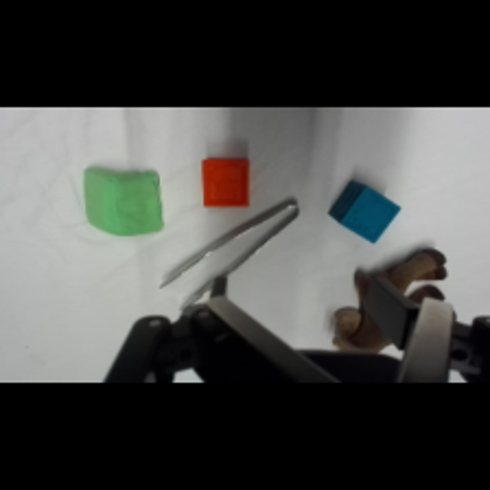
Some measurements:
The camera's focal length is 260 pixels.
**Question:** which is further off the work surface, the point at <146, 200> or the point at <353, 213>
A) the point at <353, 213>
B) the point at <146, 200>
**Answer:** A)

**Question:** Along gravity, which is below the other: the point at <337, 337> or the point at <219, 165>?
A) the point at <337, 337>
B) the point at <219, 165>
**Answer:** A)

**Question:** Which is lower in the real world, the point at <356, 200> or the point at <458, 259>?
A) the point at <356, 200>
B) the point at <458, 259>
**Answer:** B)

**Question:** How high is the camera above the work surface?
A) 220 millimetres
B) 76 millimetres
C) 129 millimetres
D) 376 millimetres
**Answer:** D)

